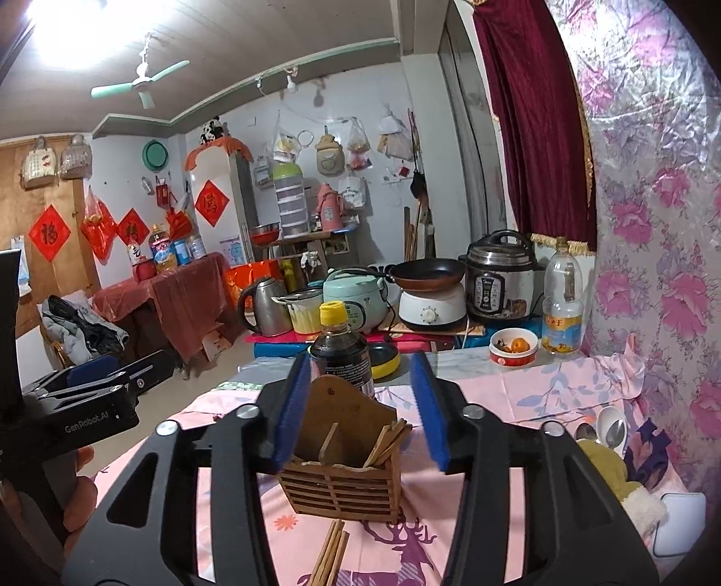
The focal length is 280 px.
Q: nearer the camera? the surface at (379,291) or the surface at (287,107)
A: surface at (379,291)
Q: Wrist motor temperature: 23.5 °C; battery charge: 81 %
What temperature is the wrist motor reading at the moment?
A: The wrist motor is reading 23.5 °C.
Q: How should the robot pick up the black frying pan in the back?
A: By its handle, keeping it level
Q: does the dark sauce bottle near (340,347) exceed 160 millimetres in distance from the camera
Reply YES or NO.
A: YES
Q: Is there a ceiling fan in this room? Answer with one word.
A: Yes
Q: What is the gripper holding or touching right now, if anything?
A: Nothing, its jaws are open
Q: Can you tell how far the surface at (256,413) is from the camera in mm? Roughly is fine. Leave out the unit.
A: 79
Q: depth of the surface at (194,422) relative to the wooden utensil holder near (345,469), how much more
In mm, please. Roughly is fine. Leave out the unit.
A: 248
